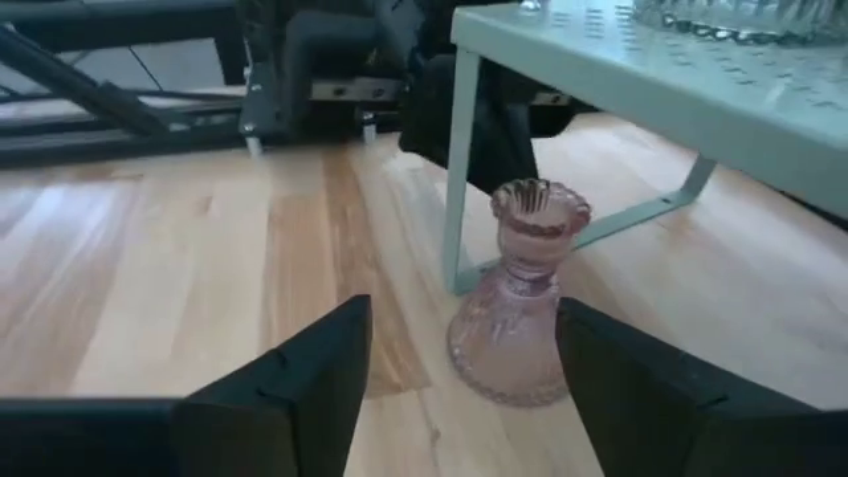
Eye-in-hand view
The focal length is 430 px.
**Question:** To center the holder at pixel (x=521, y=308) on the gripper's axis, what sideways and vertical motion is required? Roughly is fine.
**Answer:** Move 3cm to the right and 4cm down.

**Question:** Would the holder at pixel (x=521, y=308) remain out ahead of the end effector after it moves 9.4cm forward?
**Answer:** No

